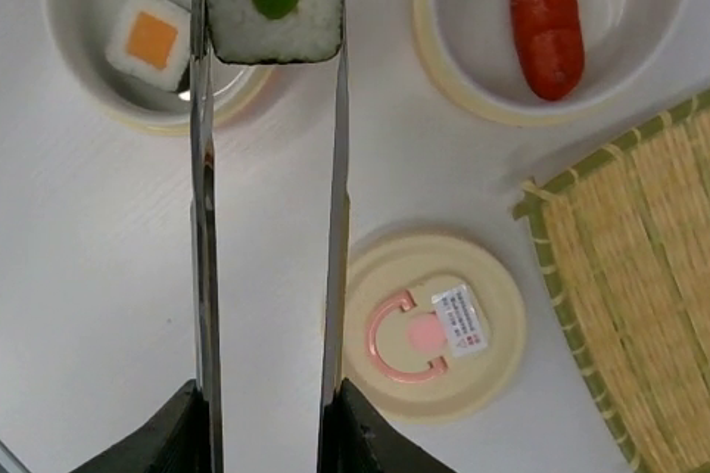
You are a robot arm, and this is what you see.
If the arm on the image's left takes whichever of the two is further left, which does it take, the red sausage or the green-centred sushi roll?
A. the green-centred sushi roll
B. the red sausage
A
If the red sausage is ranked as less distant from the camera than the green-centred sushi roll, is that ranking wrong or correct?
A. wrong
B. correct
A
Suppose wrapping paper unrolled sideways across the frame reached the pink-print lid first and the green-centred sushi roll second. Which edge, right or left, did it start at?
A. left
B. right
B
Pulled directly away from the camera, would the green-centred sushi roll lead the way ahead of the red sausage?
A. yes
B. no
B
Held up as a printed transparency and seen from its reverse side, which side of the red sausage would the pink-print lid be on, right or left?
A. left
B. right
B
